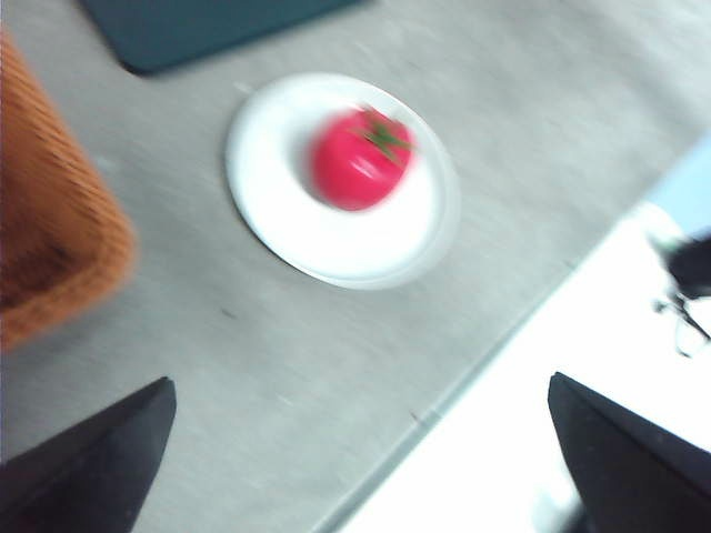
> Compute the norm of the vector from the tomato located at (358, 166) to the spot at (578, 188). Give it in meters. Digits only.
0.276
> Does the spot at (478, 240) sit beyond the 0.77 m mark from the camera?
Nope.
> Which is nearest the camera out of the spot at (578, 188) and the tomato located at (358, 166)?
tomato located at (358, 166)
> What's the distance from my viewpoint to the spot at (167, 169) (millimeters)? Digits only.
371
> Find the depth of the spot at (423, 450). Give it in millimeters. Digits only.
375
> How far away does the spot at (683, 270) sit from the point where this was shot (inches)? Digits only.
20.5
